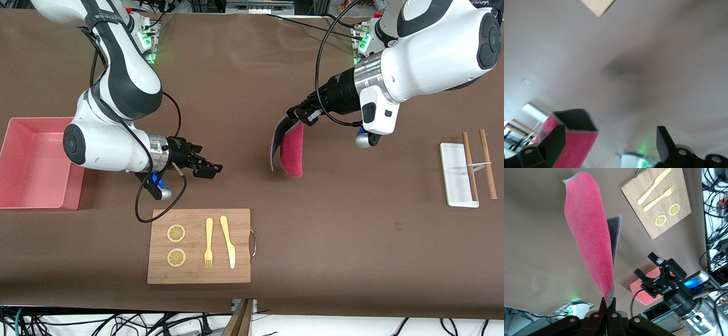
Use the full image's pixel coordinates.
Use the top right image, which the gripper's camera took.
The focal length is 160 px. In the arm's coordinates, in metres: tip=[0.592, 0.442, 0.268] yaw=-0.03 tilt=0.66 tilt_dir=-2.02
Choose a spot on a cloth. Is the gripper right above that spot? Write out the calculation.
Cloth: at (573, 146)
Where the gripper would land: (650, 25)
Gap right in the image ≈ -0.061 m
Gap up in the image ≈ -0.070 m
Image right, in the arm's axes = (cos(yaw), sin(yaw)) = (cos(-0.03), sin(-0.03)) = (1.000, -0.030)
Image up, in the arm's axes = (-sin(yaw), cos(yaw)) = (0.030, 1.000)
Move = gap right * image right + gap up * image up = -0.061 * (1.000, -0.030) + (-0.070) * (0.030, 1.000) = (-0.063, -0.068) m
New position = tip + move = (0.592, 0.442) + (-0.063, -0.068) = (0.529, 0.374) m
Length of the move = sqrt((-0.063)^2 + (-0.068)^2) = 0.093 m
Lined up (within 0.02 m)? 0.093 >= 0.02, so no
